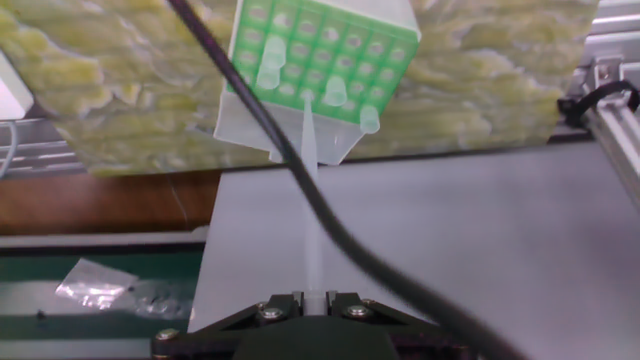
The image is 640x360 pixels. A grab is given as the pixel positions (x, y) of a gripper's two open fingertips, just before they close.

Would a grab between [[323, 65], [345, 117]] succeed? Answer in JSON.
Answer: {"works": false, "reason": "blocked"}

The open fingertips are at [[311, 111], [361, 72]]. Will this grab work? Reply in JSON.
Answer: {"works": true}

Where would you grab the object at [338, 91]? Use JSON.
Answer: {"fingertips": [[307, 102], [361, 81]]}

